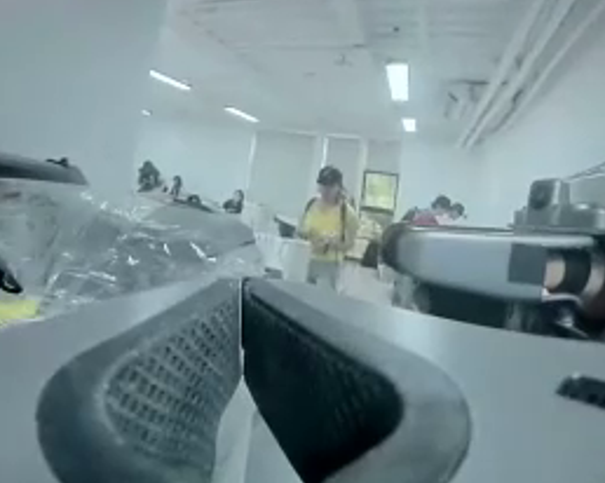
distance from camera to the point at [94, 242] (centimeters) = 48.6
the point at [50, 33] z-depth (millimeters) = 1304
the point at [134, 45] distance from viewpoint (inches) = 73.2
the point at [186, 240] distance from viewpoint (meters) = 0.606
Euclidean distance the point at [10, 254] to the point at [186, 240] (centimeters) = 28.0
